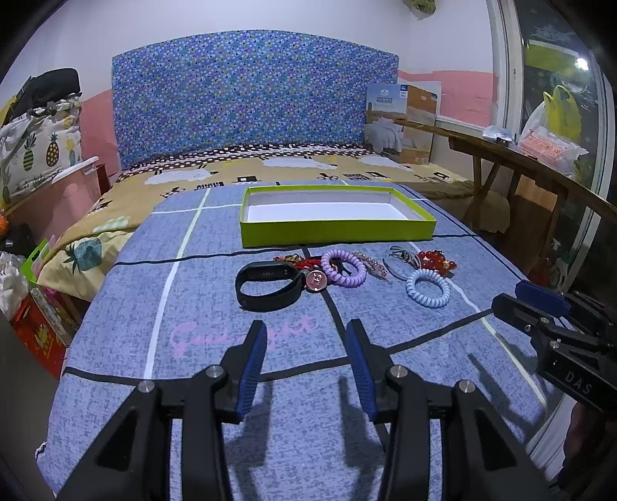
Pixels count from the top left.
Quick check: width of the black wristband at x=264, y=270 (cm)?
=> approx. 6.6 cm
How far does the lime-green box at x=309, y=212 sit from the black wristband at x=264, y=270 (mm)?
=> approx. 178 mm
